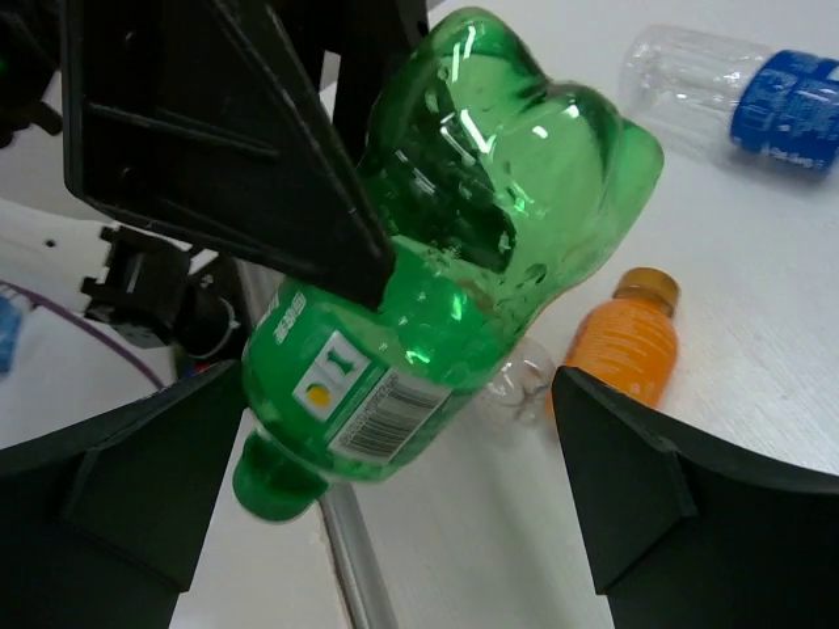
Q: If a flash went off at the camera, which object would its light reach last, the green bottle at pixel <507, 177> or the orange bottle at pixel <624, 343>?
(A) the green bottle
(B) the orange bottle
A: (B)
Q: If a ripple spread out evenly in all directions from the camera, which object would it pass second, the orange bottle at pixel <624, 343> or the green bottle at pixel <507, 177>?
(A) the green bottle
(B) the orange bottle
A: (B)
